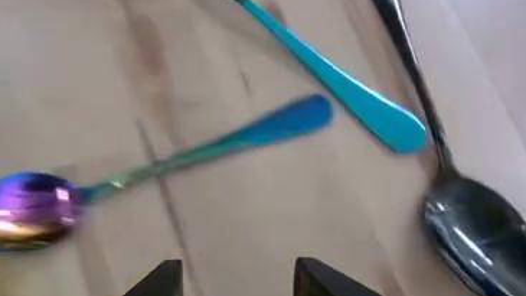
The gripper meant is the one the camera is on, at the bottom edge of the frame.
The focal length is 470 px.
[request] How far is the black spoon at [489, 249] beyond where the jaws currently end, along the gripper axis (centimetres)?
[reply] 9 cm in the pointing direction.
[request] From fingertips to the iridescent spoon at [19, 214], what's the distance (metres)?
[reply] 0.12 m from the fingertips.
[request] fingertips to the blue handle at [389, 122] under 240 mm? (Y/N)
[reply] Y.
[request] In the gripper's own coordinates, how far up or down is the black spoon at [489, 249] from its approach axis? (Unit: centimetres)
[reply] It's 3 cm down in the gripper's frame.
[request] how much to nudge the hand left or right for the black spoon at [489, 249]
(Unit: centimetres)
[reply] 11 cm right, roughly.
